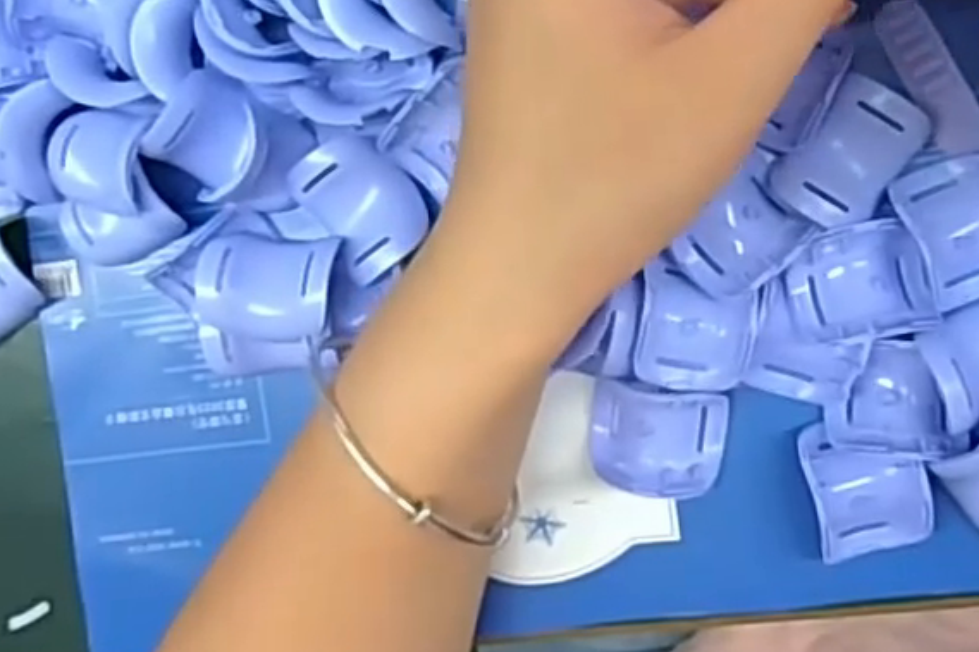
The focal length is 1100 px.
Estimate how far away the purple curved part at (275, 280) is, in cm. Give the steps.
Opposite edges: (192, 284), (330, 284)
Real span ≈ 3.9 cm
Span in the image = 330 − 192 = 138 px
Depth = focal length × real span / span in the image = 1100 × 3.9 / 138 = 31.1 cm
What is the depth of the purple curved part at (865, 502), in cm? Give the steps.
Opposite edges: (818, 423), (851, 560)
Real span ≈ 3.8 cm
Span in the image = √((851 − 818)² + (560 − 423)²) = 141 px
Depth = focal length × real span / span in the image = 1100 × 3.8 / 141 = 29.6 cm
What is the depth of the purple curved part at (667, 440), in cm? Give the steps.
Opposite edges: (589, 433), (724, 451)
Real span ≈ 3.8 cm
Span in the image = √((724 − 589)² + (451 − 433)²) = 136 px
Depth = focal length × real span / span in the image = 1100 × 3.8 / 136 = 30.7 cm
